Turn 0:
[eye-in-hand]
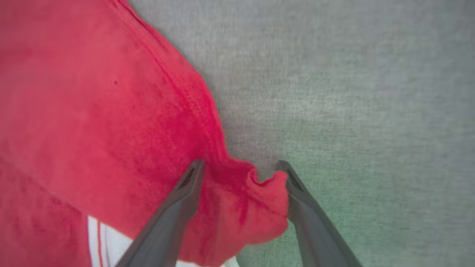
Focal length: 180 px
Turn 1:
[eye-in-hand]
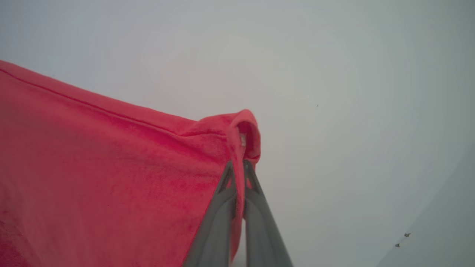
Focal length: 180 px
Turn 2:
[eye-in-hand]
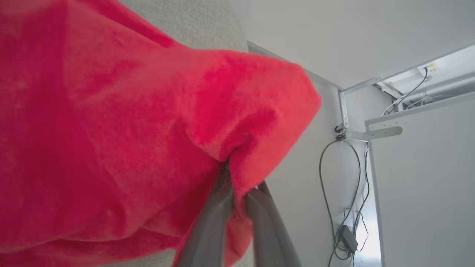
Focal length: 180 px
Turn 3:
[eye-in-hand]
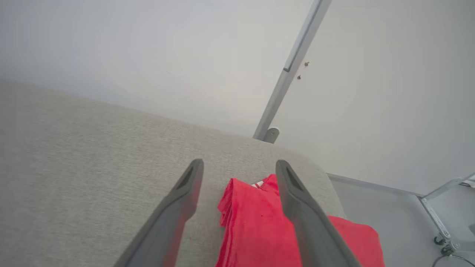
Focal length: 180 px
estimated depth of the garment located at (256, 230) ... 20.3 centimeters
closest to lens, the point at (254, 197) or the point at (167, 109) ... the point at (254, 197)
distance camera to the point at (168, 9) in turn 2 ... 20.5 centimeters
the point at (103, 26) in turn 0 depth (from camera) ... 11.7 centimeters
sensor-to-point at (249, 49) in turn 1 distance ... 36.8 centimeters
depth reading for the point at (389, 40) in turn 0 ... 9.2 centimeters
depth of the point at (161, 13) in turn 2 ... 19.8 centimeters
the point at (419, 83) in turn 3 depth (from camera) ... 60.7 centimeters
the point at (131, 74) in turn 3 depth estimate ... 44.0 centimeters
